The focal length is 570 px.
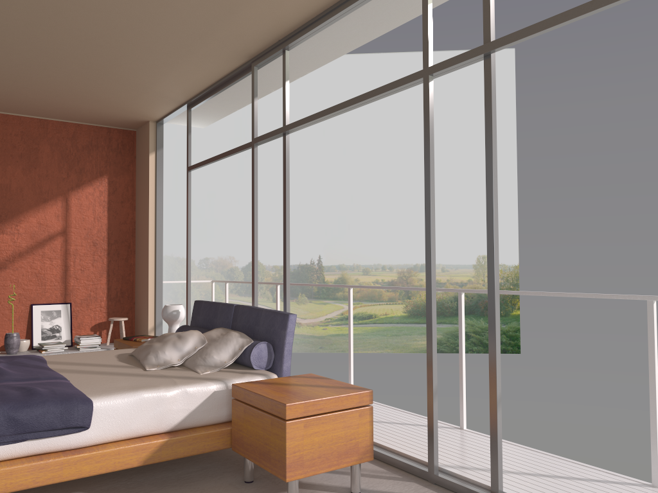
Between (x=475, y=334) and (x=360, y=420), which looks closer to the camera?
(x=360, y=420)

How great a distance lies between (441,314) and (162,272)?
17823mm

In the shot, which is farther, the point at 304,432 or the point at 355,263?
the point at 355,263

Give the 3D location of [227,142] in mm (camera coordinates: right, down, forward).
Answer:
(-4403, -4486, 24633)

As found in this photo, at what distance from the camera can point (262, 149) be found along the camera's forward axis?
964 inches

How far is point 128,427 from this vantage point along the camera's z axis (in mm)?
3104

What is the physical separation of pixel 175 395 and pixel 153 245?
4.38m

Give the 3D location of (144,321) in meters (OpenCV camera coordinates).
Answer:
(-2.40, 0.97, 7.40)

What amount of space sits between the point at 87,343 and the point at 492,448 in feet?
17.8

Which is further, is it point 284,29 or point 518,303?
point 518,303

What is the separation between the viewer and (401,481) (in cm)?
331

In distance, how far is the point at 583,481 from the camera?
309 cm

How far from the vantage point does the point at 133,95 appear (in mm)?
6293

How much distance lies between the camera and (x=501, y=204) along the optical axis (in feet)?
77.4

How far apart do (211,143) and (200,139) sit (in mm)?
520

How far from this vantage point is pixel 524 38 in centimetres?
282

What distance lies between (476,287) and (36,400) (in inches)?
868

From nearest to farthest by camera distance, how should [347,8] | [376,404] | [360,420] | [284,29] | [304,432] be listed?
1. [304,432]
2. [360,420]
3. [347,8]
4. [284,29]
5. [376,404]

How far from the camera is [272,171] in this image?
24419 mm

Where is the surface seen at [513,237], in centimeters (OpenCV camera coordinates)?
(759, -38, 2350)

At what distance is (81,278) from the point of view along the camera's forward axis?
7358 mm

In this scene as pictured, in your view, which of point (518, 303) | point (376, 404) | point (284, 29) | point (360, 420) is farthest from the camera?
point (518, 303)

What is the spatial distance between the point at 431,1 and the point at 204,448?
116 inches
